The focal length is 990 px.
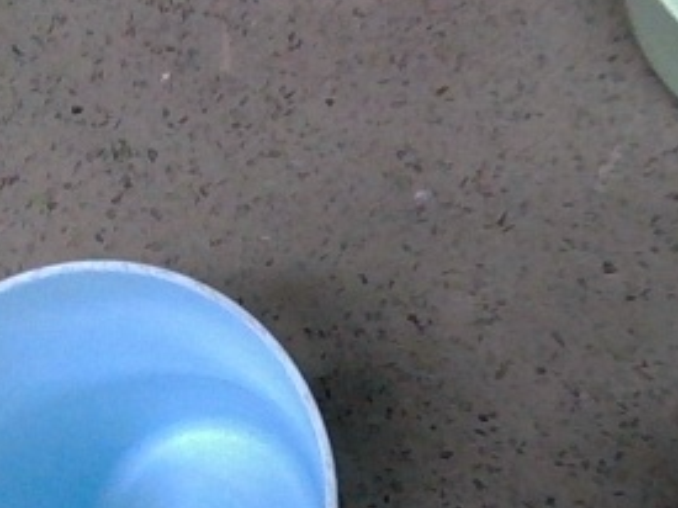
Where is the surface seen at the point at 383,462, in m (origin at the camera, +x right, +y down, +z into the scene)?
(0.010, 0.047, 0.220)

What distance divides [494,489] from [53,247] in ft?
0.400

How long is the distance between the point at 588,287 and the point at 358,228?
0.056 meters

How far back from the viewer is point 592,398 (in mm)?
220

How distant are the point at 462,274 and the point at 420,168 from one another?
0.029 m

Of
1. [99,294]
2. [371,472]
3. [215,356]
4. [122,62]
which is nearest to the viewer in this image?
[99,294]

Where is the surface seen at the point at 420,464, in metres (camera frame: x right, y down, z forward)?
(0.019, 0.048, 0.219)

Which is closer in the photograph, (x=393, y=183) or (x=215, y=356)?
(x=215, y=356)

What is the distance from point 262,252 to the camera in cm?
24.0

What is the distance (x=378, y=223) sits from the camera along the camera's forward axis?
9.45 inches

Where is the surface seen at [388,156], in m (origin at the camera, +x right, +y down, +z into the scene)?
(0.012, -0.023, 0.246)

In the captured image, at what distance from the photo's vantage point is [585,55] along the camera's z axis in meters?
0.250

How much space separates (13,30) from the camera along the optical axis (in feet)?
0.880

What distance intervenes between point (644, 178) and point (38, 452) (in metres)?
0.151

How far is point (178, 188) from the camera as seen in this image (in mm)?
248

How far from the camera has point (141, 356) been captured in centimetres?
18.5

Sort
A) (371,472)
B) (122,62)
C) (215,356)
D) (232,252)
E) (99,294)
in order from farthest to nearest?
(122,62) > (232,252) > (371,472) > (215,356) > (99,294)

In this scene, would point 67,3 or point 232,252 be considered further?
point 67,3

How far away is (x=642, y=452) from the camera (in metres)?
0.215

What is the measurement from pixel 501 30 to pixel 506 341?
8.1 centimetres

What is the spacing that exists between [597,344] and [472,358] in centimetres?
2.9

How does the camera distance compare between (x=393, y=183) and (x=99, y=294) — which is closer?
(x=99, y=294)

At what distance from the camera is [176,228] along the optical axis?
0.245 meters
